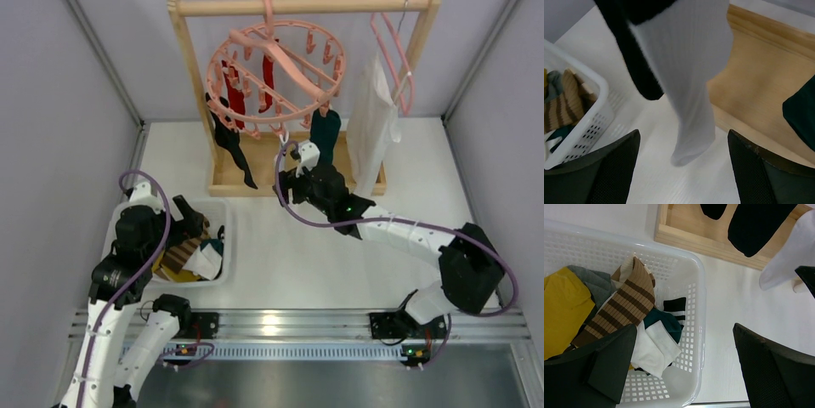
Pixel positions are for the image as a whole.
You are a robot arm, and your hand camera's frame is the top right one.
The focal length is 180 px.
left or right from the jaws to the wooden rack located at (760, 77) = Right
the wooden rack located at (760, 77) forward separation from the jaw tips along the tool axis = 0.200 m
